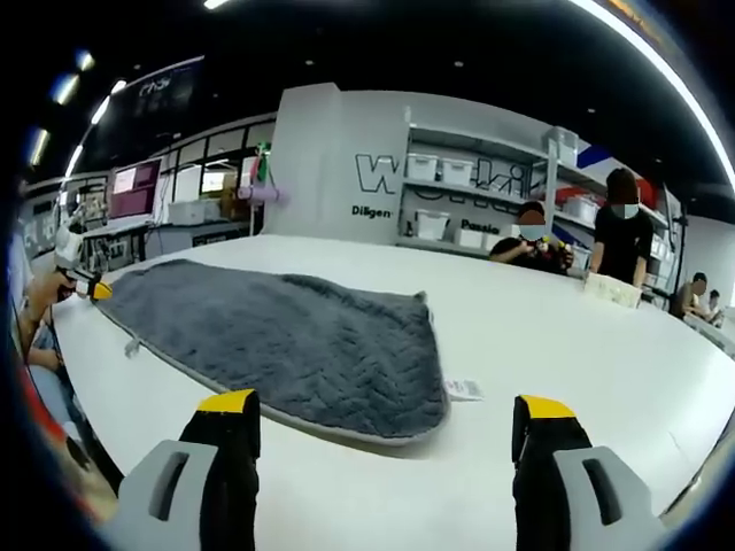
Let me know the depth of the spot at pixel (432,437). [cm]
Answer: From the lens, the spot at pixel (432,437) is about 15 cm away.
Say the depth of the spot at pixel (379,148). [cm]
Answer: In this image, the depth of the spot at pixel (379,148) is roughly 259 cm.
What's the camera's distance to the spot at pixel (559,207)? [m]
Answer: In this image, the depth of the spot at pixel (559,207) is roughly 2.32 m.
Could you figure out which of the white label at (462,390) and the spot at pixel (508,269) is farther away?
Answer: Between the spot at pixel (508,269) and the white label at (462,390), the one that lies farther from the camera is the spot at pixel (508,269).
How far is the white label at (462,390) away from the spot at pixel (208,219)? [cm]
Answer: The 3D distance between the white label at (462,390) and the spot at pixel (208,219) comes to 292 cm.
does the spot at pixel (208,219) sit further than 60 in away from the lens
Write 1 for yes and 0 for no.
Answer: 1
